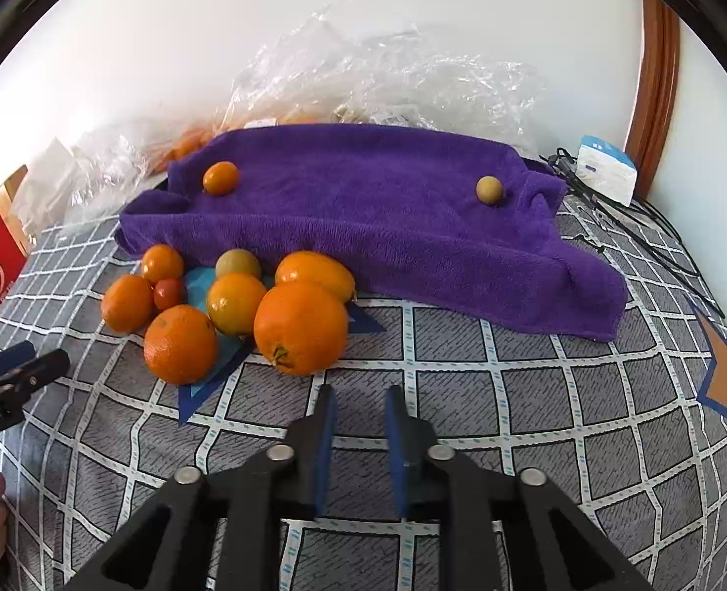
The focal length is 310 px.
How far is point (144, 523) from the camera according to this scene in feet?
0.130

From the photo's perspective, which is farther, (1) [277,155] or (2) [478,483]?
(1) [277,155]

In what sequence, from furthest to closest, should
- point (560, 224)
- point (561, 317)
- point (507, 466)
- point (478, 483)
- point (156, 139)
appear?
point (156, 139) → point (560, 224) → point (561, 317) → point (507, 466) → point (478, 483)

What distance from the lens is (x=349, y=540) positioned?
0.085 m

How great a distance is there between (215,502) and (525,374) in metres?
0.141

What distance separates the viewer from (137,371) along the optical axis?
13.3 cm

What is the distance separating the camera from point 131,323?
5.68 inches

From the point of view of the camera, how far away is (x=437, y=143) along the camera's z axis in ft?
0.935

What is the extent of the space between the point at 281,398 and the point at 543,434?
0.401 feet

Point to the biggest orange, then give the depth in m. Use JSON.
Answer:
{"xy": [301, 327], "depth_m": 0.118}

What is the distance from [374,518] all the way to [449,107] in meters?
0.427

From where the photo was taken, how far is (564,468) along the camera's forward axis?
0.098 m

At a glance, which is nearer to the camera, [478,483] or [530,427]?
[478,483]

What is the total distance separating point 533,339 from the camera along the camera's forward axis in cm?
14.8

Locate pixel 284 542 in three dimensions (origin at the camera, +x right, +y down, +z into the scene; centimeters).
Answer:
(-2.9, 9.1, 8.3)

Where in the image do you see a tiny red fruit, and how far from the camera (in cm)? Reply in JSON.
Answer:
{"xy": [169, 293], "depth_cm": 15.5}

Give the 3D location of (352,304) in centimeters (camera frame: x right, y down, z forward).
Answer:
(-0.6, 0.5, 16.8)

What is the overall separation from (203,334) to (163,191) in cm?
18.7

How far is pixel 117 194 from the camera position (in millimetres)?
275
